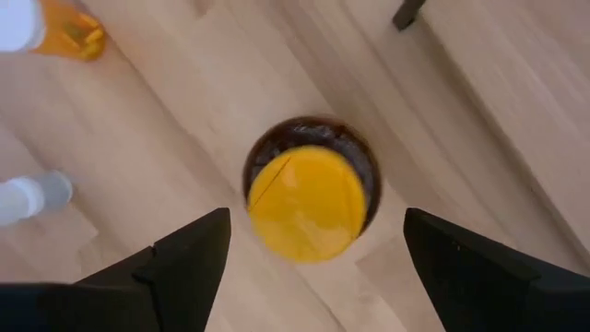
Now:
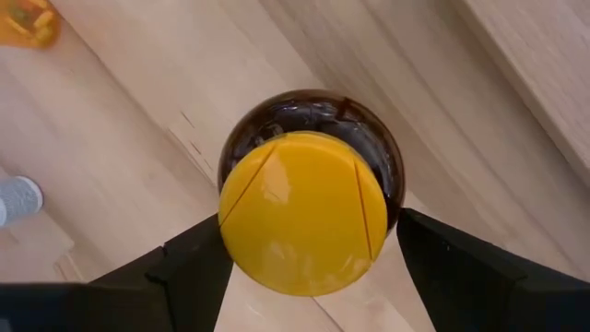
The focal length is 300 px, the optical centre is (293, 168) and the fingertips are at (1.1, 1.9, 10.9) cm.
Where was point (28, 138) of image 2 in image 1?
[65, 137]
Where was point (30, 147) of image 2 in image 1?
[66, 144]
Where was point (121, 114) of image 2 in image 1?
[153, 121]
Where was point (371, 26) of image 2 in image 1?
[370, 57]
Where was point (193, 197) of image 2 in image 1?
[209, 196]
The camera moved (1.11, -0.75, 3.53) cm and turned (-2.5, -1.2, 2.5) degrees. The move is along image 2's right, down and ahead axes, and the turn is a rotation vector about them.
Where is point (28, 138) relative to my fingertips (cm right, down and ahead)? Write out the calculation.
In image 1: (65, 137)
Lens distortion: small
With the camera's turn undone = (65, 137) rotated by (2.5, 1.2, -2.5) degrees = (72, 134)
Shift in x = 72 - 28 = 44 px
Pixels from centre = 72 - 293 = -221 px
Depth = (focal length × move right - pixels from centre × move ahead) / shift = (300 × 1.11 - (-221) × 3.53) / 44 = (333 - (-780.13)) / 44 = 1113.13 / 44 = 25.3 cm
Right of the camera ≈ -22.7 cm
Down from the camera ≈ -2.5 cm
From the fingertips = (right, down, depth) - fingertips = (-22.7, -2.5, 25.3) - (1.1, 1.9, 10.9) = (-23.8, -4.4, 14.4) cm
Between the fingers? no
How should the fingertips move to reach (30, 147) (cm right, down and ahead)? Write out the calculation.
In image 1: (66, 144)
Lens distortion: small
With the camera's turn undone = (66, 144) rotated by (2.5, 1.2, -2.5) degrees = (74, 141)
Shift in x = 74 - 30 = 44 px
Pixels from centre = 74 - 293 = -219 px
Depth = (focal length × move right - pixels from centre × move ahead) / shift = (300 × 1.11 - (-219) × 3.53) / 44 = (333 - (-773.07)) / 44 = 1106.07 / 44 = 25.1 cm
Right of the camera ≈ -22.3 cm
Down from the camera ≈ -1.8 cm
From the fingertips = (right, down, depth) - fingertips = (-22.3, -1.8, 25.1) - (1.1, 1.9, 10.9) = (-23.4, -3.7, 14.2) cm
Between the fingers? no
